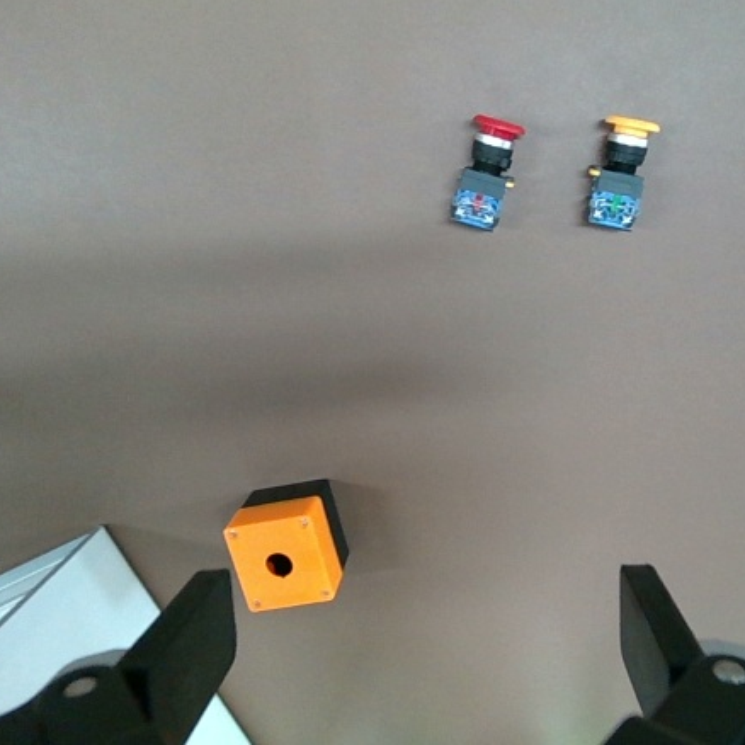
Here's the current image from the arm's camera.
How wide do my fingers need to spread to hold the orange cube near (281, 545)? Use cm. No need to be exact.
Maybe 9 centimetres.
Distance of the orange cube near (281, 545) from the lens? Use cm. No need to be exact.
Close to 51 centimetres.
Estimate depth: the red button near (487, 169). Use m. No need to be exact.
The depth is 0.47 metres.
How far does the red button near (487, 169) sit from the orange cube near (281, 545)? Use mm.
Just about 328 millimetres.
